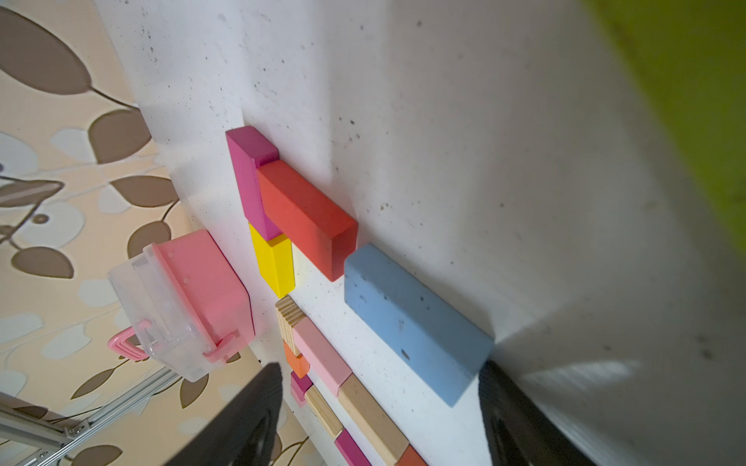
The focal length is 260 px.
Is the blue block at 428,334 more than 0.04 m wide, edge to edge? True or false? false
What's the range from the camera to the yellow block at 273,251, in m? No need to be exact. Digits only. 0.18
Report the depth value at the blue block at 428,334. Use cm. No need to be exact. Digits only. 9
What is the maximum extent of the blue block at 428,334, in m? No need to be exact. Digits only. 0.06
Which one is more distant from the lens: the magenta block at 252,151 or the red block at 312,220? magenta block
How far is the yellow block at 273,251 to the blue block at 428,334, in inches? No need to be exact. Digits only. 5
